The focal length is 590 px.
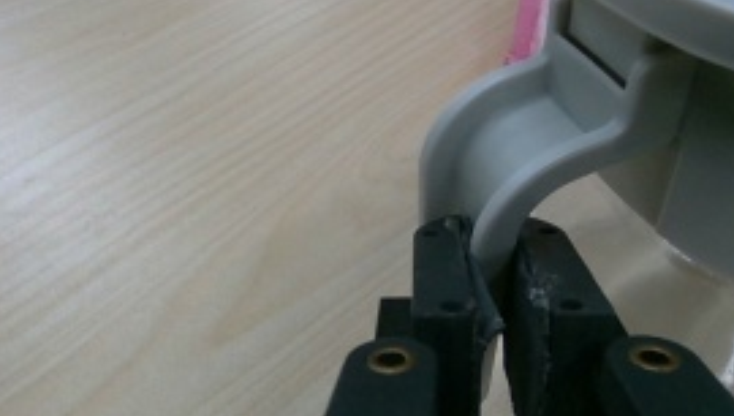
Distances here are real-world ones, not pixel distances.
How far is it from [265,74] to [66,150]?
0.082 meters

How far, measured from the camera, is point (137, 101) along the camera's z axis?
25.9cm

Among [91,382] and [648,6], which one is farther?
[91,382]

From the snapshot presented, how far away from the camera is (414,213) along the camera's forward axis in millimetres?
196

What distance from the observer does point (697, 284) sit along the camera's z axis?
16.1cm

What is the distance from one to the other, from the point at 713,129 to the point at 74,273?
0.189m

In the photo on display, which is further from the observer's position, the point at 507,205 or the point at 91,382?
the point at 91,382

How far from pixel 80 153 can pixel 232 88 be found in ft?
0.207

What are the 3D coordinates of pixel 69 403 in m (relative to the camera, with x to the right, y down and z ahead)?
(-0.079, 0.053, 0.167)

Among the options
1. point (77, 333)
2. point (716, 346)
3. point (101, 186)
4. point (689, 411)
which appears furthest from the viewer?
point (101, 186)

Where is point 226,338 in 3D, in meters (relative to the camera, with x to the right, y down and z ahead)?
(-0.039, 0.038, 0.174)

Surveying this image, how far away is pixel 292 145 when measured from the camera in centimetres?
22.7

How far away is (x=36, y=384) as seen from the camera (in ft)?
0.567

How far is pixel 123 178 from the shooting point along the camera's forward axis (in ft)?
0.744

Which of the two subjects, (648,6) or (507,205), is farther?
(507,205)

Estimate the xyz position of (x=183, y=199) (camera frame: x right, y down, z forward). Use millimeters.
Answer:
(-63, -3, 215)

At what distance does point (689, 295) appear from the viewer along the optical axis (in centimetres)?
15.9

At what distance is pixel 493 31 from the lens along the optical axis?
0.262 m

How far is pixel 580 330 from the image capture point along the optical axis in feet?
0.242

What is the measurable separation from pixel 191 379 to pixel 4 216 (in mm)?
105

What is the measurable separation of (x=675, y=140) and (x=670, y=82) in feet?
0.034

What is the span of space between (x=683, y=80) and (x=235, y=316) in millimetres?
141

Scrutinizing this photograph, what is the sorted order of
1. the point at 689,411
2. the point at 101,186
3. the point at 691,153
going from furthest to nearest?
the point at 101,186 → the point at 691,153 → the point at 689,411
